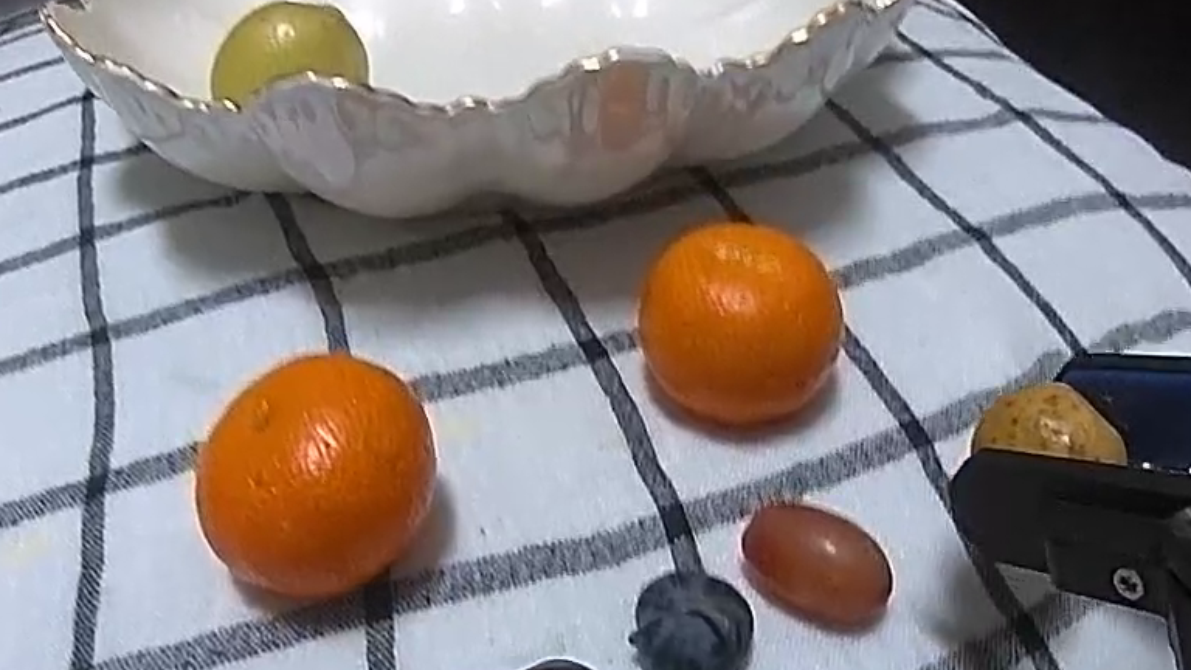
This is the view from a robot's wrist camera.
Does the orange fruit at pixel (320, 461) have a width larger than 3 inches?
No
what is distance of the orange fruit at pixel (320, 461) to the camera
6.4 inches
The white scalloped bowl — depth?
13.8 inches
